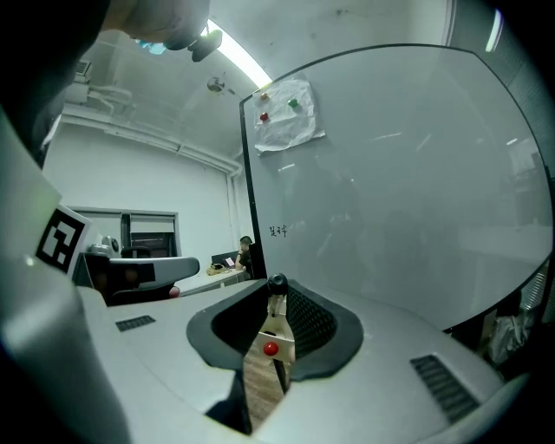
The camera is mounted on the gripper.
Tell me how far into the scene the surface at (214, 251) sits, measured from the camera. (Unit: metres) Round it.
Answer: 2.23 metres
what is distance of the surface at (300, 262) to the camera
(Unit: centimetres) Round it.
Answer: 30 centimetres
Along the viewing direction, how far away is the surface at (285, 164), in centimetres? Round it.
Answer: 32 centimetres
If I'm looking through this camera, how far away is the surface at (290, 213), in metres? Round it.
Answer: 0.31 metres
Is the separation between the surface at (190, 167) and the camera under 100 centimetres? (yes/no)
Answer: No
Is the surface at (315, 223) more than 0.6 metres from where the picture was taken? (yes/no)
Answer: No
